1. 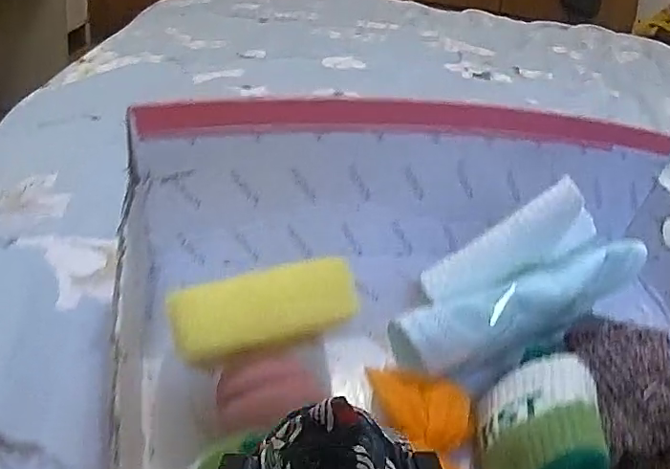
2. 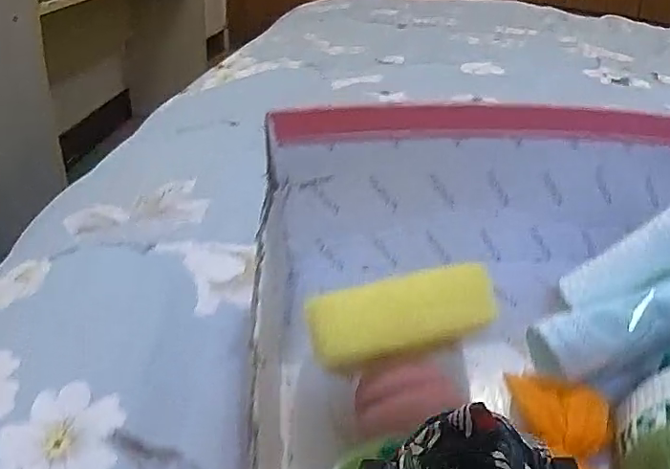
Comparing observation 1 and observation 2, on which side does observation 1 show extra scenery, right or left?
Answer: right
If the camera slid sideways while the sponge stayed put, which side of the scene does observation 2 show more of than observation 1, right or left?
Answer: left
